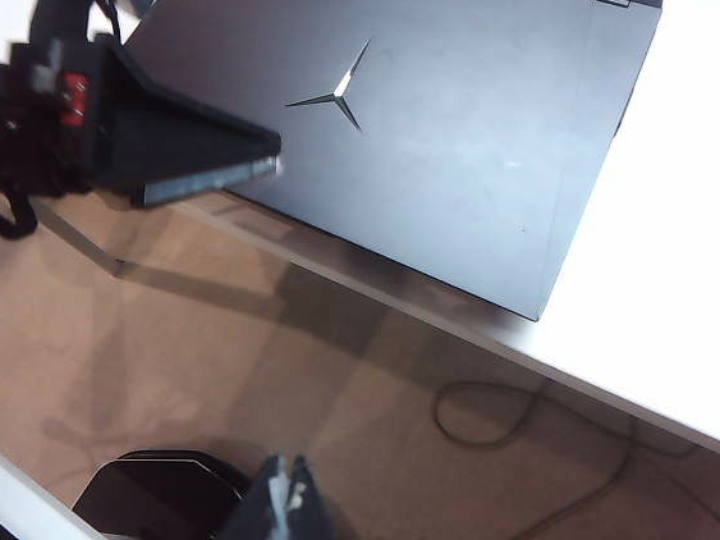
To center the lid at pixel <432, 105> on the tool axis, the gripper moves 3 inches to the right and 2 inches down.
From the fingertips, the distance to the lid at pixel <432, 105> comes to 13 inches.
